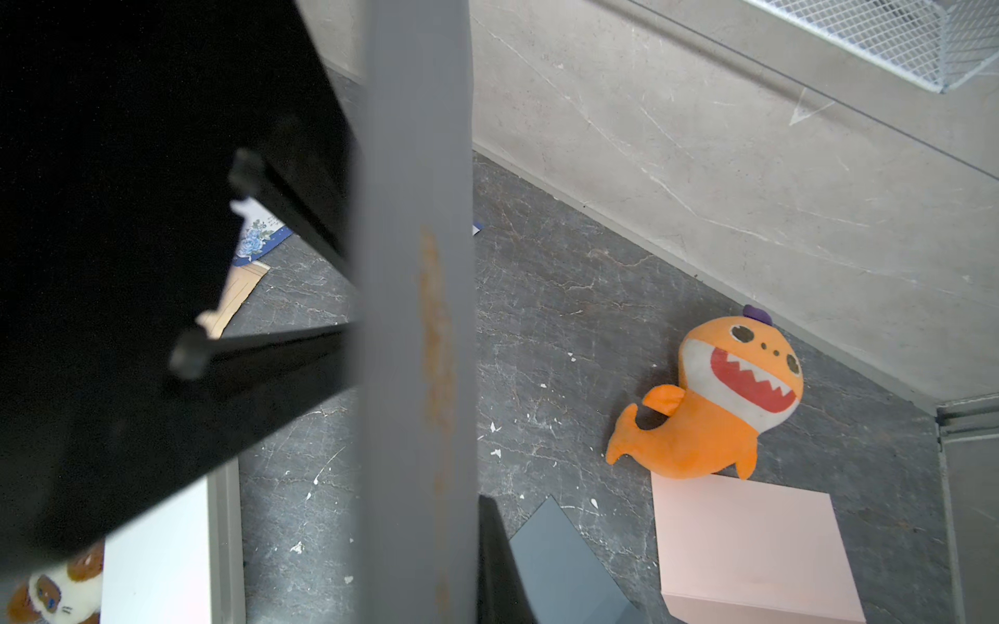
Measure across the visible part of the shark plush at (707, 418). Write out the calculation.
Actual span ≈ 19.6 cm
Opposite edges: (660, 475), (780, 331)
Span in the image = sqrt((780 - 660)^2 + (475 - 331)^2) = 187 px
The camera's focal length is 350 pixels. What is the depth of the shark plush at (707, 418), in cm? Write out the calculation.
Distance = focal length * actual span / span in the image = 350 * 19.6 / 187 = 36.7 cm
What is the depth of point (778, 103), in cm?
35.4
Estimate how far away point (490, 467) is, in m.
0.36
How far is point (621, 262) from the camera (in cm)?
49.8
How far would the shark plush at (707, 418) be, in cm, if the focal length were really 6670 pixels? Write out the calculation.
Distance = focal length * actual span / span in the image = 6670 * 19.6 / 187 = 699.1 cm
